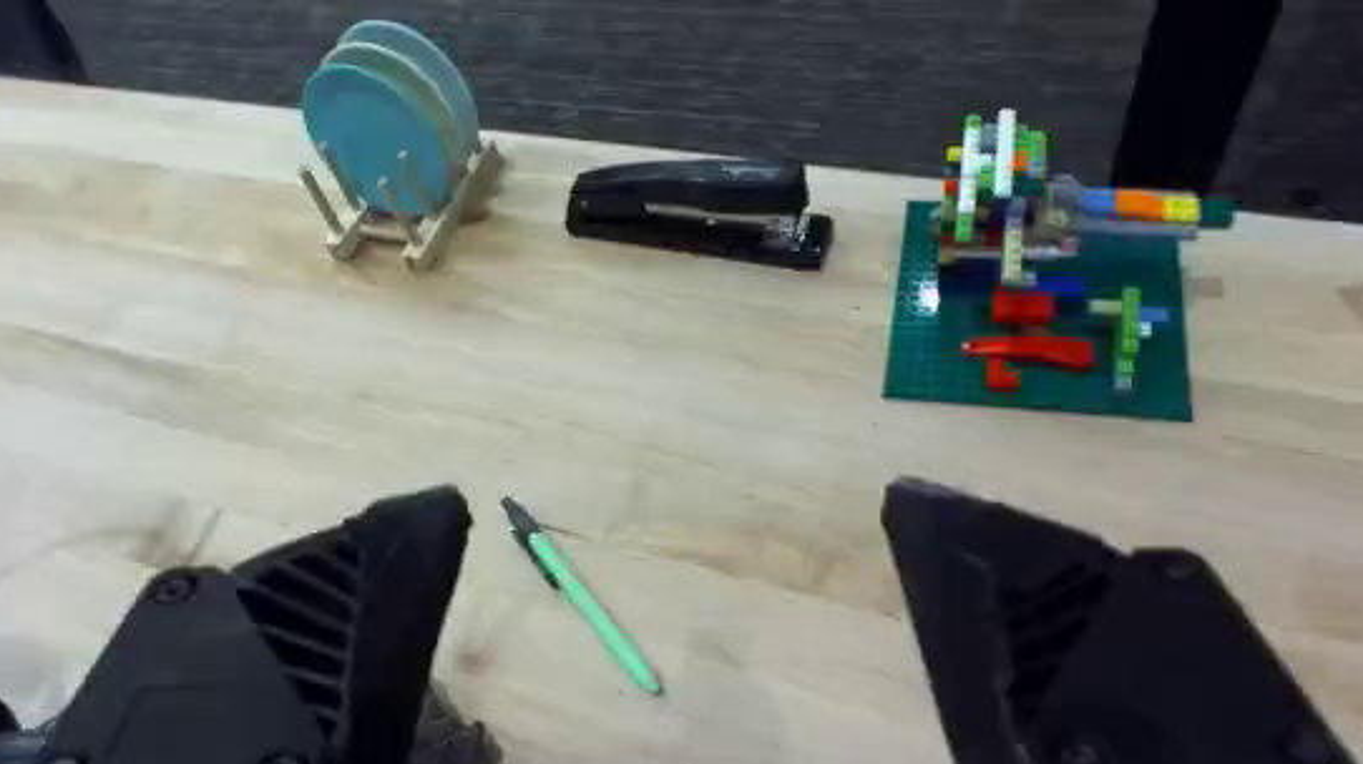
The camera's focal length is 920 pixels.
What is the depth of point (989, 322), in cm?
53.5
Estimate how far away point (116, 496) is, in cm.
58.5
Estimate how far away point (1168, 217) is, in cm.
47.5
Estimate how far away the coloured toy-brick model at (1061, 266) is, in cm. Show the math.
True size ≈ 15.6 cm
Edge pixels: (904, 247), (1176, 281)
Apparent size = sqrt((1176 - 904)^2 + (281 - 247)^2) = 274 px
Depth = focal length * true size / apparent size = 920 * 15.6 / 274 = 52.4 cm
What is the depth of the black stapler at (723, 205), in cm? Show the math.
True size ≈ 17.1 cm
Edge pixels: (576, 183), (830, 221)
Apparent size = sqrt((830 - 576)^2 + (221 - 183)^2) = 257 px
Depth = focal length * true size / apparent size = 920 * 17.1 / 257 = 61.2 cm
